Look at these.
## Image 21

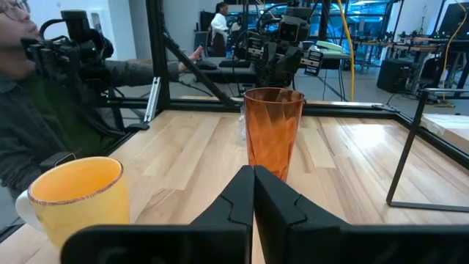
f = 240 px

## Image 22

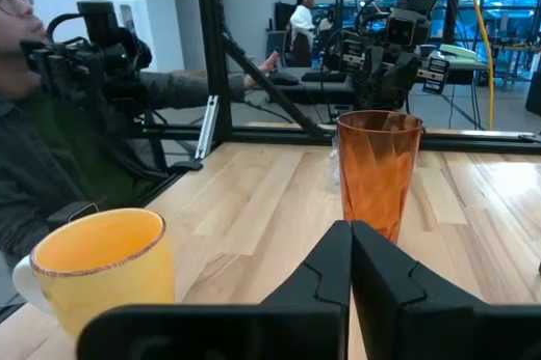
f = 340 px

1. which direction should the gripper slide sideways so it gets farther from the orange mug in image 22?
right
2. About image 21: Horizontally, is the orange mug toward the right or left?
left
